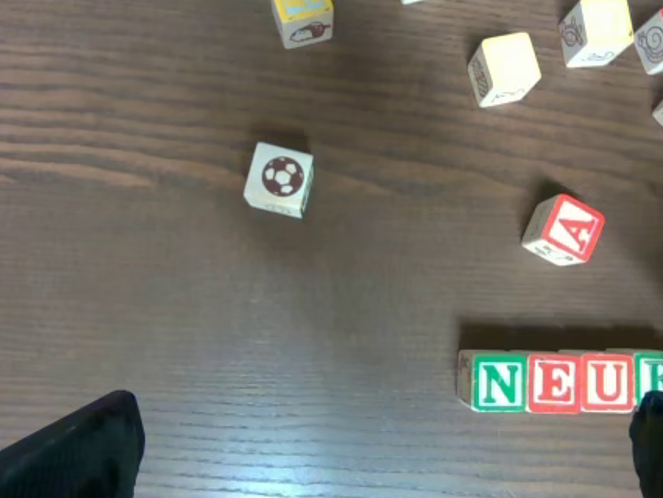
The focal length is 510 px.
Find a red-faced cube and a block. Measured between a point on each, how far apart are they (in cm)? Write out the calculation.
Red-faced cube: pixel (560, 236), depth ≈ 27.7 cm
Block: pixel (595, 25), depth ≈ 29.8 cm
Difference across the image ≈ 12.8 cm
Depth difference = 29.8 − 27.7 = 2.1 cm
Total distance = √(difference across the image² + depth difference²) = √(12.8² + 2.1²) = 13.0 cm
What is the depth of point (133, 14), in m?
0.298
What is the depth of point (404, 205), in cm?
30.1
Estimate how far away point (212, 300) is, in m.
0.281
